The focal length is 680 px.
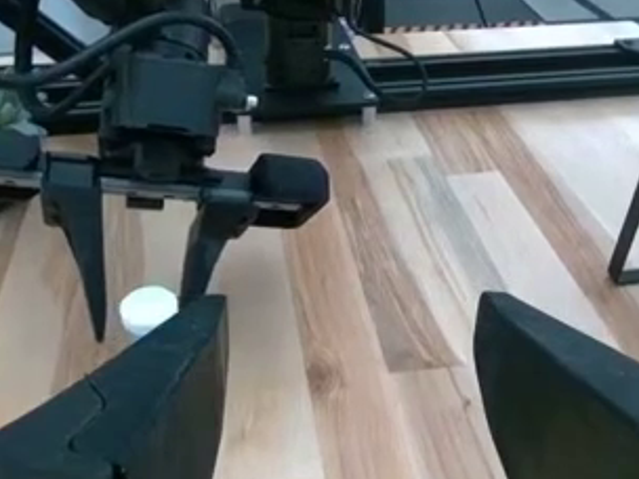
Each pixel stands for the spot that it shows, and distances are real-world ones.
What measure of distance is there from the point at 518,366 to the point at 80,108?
542 mm

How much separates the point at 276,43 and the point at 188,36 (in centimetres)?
20.9

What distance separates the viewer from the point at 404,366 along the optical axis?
1.218ft

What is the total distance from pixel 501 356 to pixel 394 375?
0.28 metres

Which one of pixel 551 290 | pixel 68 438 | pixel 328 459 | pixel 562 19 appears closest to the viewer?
pixel 68 438

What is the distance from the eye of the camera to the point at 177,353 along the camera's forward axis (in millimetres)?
82

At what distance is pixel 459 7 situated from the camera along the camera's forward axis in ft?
10.34

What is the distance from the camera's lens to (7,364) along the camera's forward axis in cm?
36.6

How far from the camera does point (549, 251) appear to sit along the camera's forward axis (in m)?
0.45

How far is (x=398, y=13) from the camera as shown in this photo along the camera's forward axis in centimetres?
306.7

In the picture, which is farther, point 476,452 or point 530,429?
point 476,452

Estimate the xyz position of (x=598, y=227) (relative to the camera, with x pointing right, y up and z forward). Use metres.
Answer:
(0.190, 0.009, 0.473)

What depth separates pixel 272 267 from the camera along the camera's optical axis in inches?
17.07

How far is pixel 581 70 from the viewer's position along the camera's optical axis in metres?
0.64

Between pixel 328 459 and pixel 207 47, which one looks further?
pixel 207 47

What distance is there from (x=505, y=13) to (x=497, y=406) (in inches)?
128.67

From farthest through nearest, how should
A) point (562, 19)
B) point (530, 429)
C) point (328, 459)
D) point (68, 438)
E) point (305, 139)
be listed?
point (562, 19)
point (305, 139)
point (328, 459)
point (530, 429)
point (68, 438)

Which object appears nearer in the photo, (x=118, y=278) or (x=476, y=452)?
(x=476, y=452)

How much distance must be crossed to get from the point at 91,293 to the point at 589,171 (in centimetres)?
38.3

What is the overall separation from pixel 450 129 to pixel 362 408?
0.30 metres

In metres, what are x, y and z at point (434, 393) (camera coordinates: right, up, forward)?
(0.059, -0.079, 0.358)

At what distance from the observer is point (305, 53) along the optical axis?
562 millimetres

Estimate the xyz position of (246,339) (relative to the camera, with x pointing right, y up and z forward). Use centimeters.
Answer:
(-4.1, -5.6, 38.6)
